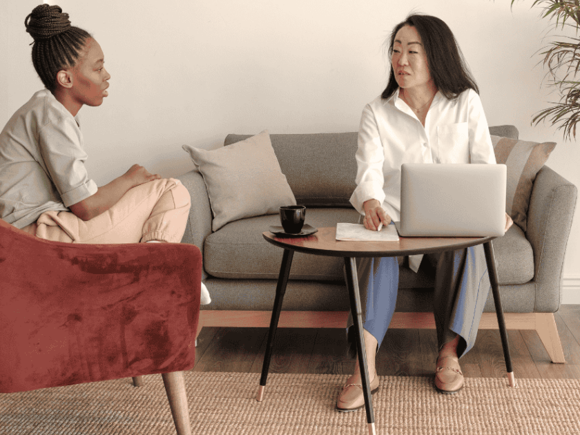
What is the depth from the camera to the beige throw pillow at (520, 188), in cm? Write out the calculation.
Opposite edges: (523, 140), (523, 230)
True span across the view ≈ 33.2 cm
Span in pixels = 230 - 140 = 90 px
Focal length ≈ 730 px
Distance = focal length * true span / span in pixels = 730 * 33.2 / 90 = 269.3 cm
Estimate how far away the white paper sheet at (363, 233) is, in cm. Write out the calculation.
Opposite edges: (335, 231), (397, 232)
True span across the view ≈ 17.2 cm
Span in pixels = sqrt((397 - 335)^2 + (232 - 231)^2) = 62 px
Distance = focal length * true span / span in pixels = 730 * 17.2 / 62 = 202.5 cm
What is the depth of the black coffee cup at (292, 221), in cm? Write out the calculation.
Opposite edges: (292, 205), (292, 233)
True span across the view ≈ 8.0 cm
Span in pixels = 233 - 205 = 28 px
Distance = focal length * true span / span in pixels = 730 * 8.0 / 28 = 208.6 cm
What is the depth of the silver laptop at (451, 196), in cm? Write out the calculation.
Opposite edges: (400, 200), (505, 200)
True span across the view ≈ 28.0 cm
Span in pixels = 505 - 400 = 105 px
Distance = focal length * true span / span in pixels = 730 * 28.0 / 105 = 194.7 cm
